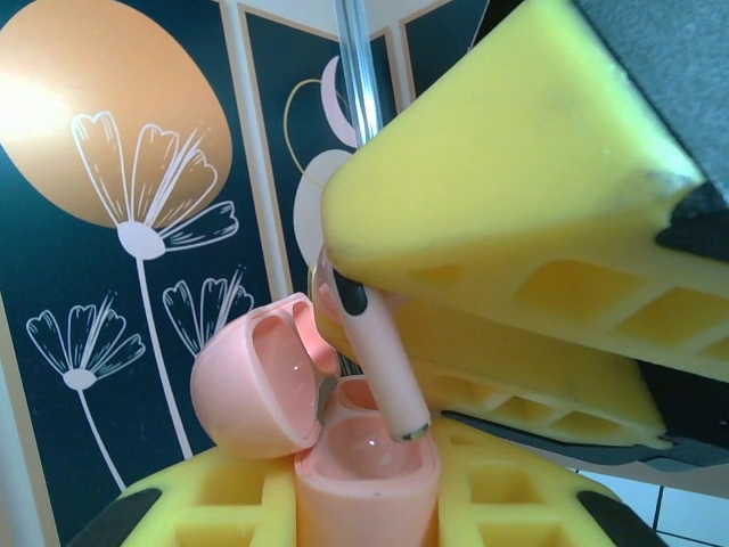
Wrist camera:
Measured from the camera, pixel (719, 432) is 3.0 in away.
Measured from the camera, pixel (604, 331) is 2.1 in away.
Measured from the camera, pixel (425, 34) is 29.4 in away.
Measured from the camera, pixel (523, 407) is 3.3 in away.
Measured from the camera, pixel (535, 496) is 2.5 in away.
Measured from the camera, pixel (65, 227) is 17.9 in away.
